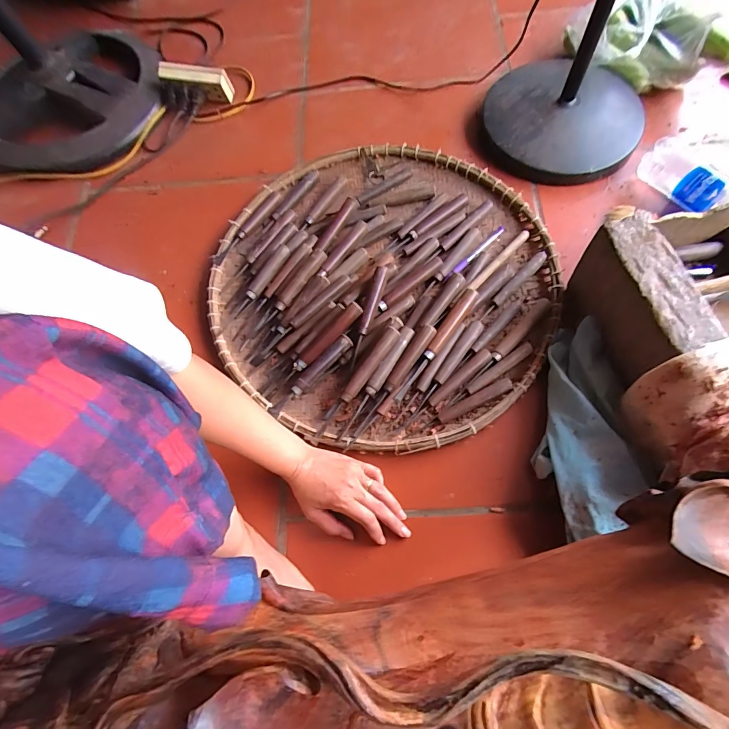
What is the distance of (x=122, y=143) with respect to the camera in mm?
838

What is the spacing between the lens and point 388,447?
50.1cm

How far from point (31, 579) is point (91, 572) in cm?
1.8

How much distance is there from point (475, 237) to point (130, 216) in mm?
637

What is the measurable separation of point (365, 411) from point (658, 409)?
13.50 inches

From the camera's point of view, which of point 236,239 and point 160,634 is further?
point 236,239

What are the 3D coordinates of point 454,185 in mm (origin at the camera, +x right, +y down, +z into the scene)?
(162, -310, 693)

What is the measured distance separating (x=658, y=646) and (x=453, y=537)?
0.29m

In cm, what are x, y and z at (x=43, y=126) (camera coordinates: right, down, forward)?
(-62.7, -46.5, 84.8)

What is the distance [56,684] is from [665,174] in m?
0.95

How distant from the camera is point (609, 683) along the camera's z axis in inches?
6.49

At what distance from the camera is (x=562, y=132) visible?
65.7 cm

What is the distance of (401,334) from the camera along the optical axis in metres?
0.53

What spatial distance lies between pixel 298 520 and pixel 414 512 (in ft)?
0.50

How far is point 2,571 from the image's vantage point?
119 millimetres

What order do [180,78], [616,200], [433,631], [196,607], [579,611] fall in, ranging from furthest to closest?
[180,78] → [616,200] → [433,631] → [579,611] → [196,607]

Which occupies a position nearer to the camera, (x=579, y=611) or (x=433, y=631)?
(x=579, y=611)

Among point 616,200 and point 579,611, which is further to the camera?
point 616,200

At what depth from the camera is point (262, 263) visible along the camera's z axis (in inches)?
25.49

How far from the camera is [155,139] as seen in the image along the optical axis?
833 mm

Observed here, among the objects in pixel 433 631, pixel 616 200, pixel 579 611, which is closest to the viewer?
pixel 579 611

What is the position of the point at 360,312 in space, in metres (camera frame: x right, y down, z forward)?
(-0.003, -0.071, 0.554)

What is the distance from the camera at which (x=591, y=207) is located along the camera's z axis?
63.9 cm
